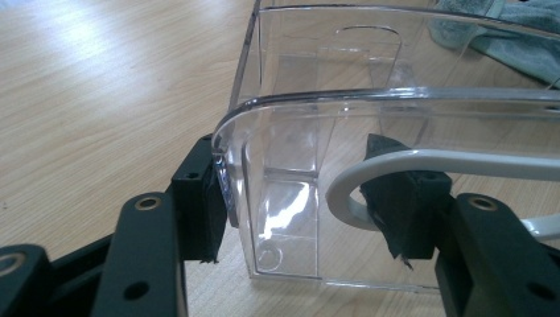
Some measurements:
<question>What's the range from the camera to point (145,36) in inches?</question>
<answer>approx. 12.8 inches</answer>
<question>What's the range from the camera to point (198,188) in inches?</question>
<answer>approx. 3.0 inches</answer>
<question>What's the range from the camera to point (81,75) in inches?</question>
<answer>approx. 11.1 inches</answer>
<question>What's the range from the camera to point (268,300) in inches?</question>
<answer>approx. 6.6 inches</answer>
